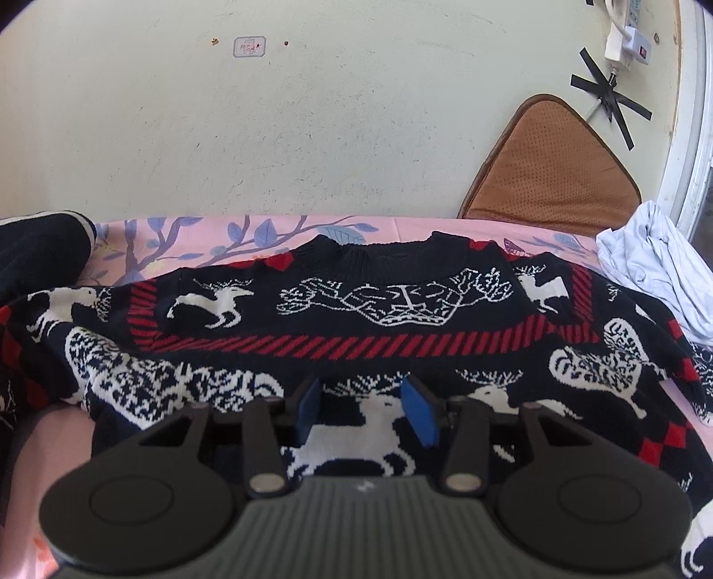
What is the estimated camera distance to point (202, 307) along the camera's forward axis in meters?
0.206

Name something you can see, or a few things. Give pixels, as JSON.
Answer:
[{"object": "patterned sweater", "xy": [357, 321]}]

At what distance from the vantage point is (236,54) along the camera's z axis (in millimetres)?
251

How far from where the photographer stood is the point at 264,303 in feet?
0.728

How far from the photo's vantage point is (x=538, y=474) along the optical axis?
0.057 metres

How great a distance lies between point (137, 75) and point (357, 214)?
31.8cm

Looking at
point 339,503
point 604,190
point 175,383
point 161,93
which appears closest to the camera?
point 339,503

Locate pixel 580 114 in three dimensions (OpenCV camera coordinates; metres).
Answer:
(0.306, -0.270, 0.339)

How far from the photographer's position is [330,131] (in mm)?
322

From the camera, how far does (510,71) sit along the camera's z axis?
30.0cm

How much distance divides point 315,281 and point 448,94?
0.873 ft

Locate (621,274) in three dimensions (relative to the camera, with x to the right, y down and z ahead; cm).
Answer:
(27.5, -3.4, 27.8)

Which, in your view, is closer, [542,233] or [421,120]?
[421,120]

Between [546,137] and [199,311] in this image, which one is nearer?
[199,311]

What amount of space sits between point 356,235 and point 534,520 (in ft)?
1.065

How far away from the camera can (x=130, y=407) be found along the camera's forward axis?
0.121 m

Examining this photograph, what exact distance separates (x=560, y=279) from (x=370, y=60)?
287 millimetres

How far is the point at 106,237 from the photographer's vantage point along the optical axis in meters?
0.305
